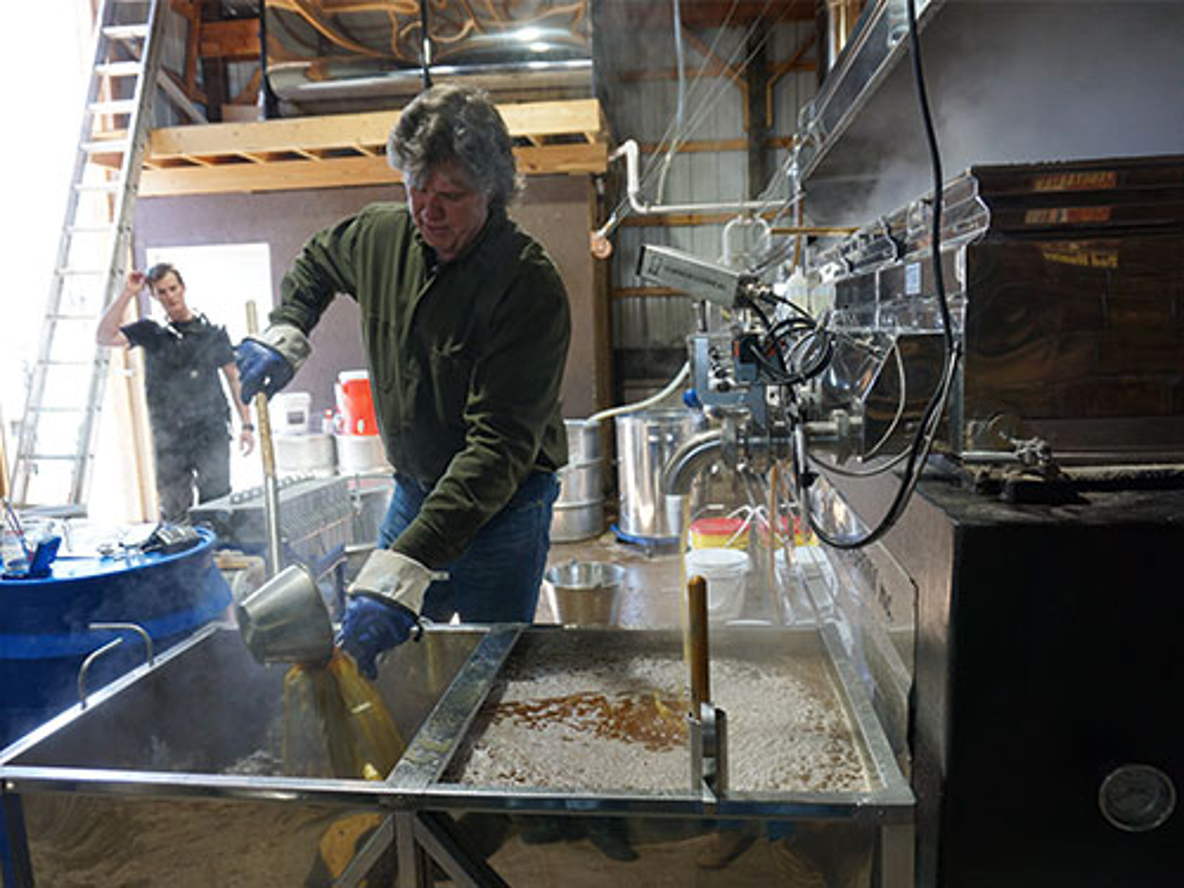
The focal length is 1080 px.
the work glove seen at [384, 607] vs the white plastic bucket seen at [721, 578] farther	the white plastic bucket
the point at [1144, 325] depth	5.2 ft
Distance (the white plastic bucket seen at [721, 578], the work glove seen at [384, 607])	7.1 ft
lens-to-point at [1135, 292] distance	5.2 ft
the point at [1154, 740] depth estimate	4.7 ft
